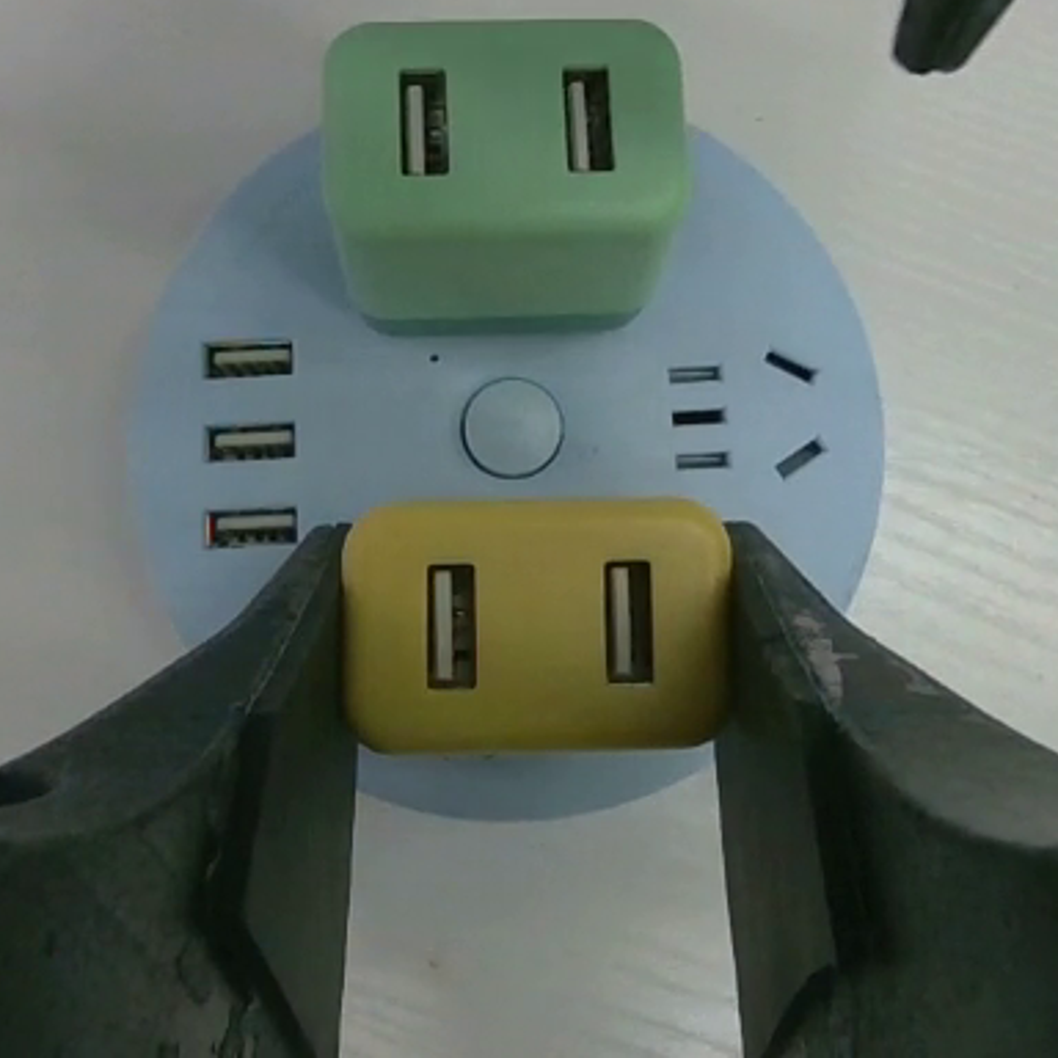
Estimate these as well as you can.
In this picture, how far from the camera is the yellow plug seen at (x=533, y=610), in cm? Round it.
Around 12 cm.
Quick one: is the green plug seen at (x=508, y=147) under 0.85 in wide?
Nope.
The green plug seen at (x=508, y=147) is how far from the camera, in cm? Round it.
Around 15 cm.
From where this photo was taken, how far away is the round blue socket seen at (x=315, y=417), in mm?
Around 188 mm.
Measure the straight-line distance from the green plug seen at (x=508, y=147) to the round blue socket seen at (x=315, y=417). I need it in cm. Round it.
Around 6 cm.
